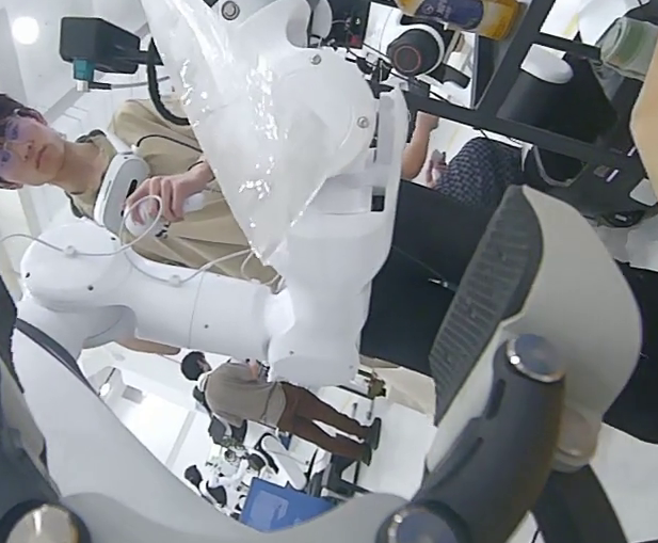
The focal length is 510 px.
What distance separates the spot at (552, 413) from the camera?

Approximately 3.1 in

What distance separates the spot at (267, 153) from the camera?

Approximately 12.3 in

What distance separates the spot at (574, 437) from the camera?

Approximately 3.5 in

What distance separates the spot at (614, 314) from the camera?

Approximately 3.5 in

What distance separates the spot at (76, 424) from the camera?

Approximately 16.8 in

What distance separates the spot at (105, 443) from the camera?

Approximately 17.3 in

